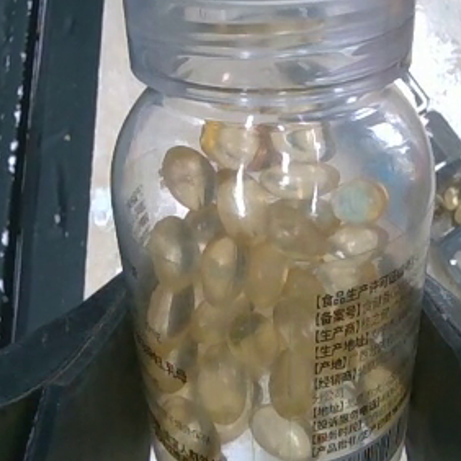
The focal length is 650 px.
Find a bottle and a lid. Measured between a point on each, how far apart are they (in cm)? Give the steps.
Bottle: pixel (275, 161), depth ≈ 8.2 cm
Lid: pixel (260, 18), depth ≈ 7.2 cm
Offset across the image ≈ 1.6 cm
Depth offset = 8.2 - 7.2 = 1.0 cm
Distance = √(offset across the image² + depth offset²) = √(1.6² + 1.0²) = 1.9 cm
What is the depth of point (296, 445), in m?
0.099
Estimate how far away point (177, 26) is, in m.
0.075
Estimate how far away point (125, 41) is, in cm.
35.4
